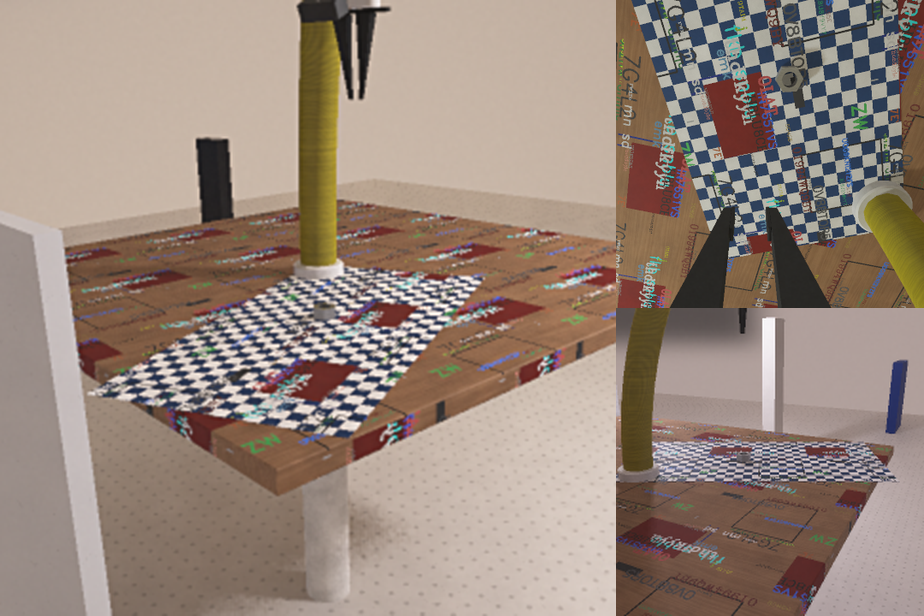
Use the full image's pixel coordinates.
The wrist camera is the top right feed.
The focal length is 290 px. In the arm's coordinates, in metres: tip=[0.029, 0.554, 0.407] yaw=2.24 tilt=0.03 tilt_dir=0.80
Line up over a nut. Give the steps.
Nut: at (796, 81)
Where the gripper would land: (749, 87)
Error right in the picture ≈ 0.064 m
Error up in the picture ≈ 0.010 m
Picture right, in the arm's axes = (cos(yaw), sin(yaw)) = (cos(2.24), sin(2.24)) = (-0.620, 0.784)
Picture up, in the arm's axes = (-sin(yaw), cos(yaw)) = (-0.784, -0.620)
Move = error right * picture right + error up * picture up = 0.064 * (-0.620, 0.784) + 0.010 * (-0.784, -0.620) = (-0.048, 0.044) m
New position = tip + move = (0.029, 0.554) + (-0.048, 0.044) = (-0.019, 0.598) m
Distance to move = sqrt((-0.048)^2 + 0.044^2) = 0.065 m
Already lined up (within 0.02 m)? 0.065 >= 0.02, so no
